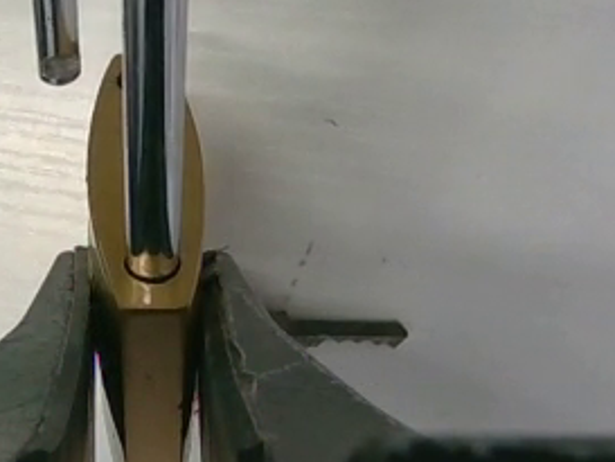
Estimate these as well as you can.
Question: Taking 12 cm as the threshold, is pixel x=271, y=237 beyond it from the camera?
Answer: yep

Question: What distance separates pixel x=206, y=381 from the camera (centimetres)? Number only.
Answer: 10.0

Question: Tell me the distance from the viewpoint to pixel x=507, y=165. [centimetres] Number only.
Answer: 16.8

